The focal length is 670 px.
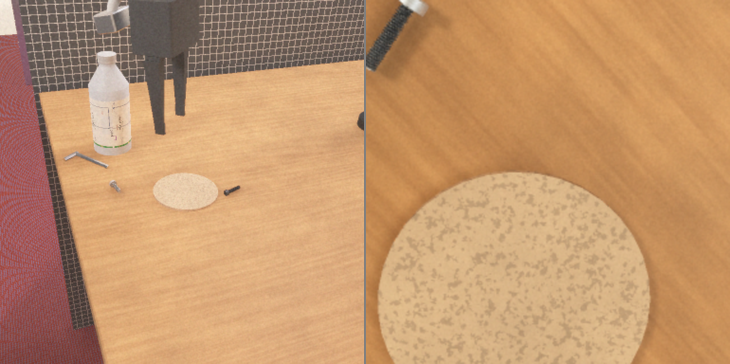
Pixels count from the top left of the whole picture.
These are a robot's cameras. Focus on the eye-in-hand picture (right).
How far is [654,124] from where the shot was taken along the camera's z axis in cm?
23.9

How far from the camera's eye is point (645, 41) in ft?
0.762

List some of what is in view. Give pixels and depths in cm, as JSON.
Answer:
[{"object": "bolt", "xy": [394, 27], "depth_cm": 21.5}, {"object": "coaster", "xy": [513, 299], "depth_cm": 24.4}]

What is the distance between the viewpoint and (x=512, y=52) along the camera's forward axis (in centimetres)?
22.8

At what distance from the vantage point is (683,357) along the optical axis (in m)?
0.260

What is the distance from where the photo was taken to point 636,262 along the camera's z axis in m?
0.245

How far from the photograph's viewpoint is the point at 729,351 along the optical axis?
262mm

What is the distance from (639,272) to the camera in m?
0.246
